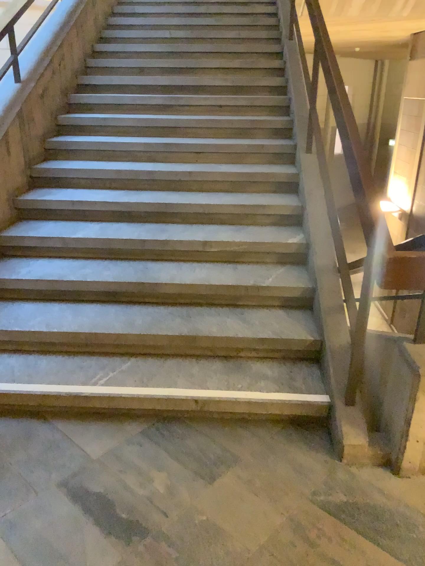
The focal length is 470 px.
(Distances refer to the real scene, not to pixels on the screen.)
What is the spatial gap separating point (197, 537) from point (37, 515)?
0.59 metres

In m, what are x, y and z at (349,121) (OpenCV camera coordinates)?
(0.65, -0.73, 2.20)

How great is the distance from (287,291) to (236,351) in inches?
18.3

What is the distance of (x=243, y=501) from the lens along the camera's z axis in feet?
5.88

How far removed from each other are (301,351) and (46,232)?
1.82 m

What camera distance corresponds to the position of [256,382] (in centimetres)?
228

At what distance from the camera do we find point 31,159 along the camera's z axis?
3383 millimetres

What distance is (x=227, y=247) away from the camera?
2.92 m

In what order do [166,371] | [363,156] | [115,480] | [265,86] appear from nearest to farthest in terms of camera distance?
[115,480], [363,156], [166,371], [265,86]

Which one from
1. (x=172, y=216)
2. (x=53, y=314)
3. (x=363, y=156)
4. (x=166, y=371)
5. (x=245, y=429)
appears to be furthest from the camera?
(x=172, y=216)

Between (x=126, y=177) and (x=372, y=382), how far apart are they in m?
2.23

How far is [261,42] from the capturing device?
4.63m

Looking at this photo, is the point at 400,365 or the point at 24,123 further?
the point at 24,123

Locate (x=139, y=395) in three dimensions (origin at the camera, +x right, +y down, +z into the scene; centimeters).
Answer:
(-34, 56, 219)

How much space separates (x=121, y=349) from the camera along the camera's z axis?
8.11 feet

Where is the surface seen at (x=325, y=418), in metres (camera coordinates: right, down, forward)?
(0.53, 0.66, 2.20)

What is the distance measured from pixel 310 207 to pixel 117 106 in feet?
7.17

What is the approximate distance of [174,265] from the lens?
2826 millimetres

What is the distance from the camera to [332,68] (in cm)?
254

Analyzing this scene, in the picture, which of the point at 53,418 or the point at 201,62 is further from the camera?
the point at 201,62

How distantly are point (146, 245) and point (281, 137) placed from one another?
1614mm

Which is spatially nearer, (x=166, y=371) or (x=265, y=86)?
(x=166, y=371)

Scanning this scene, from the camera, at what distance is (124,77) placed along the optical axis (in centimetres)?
443
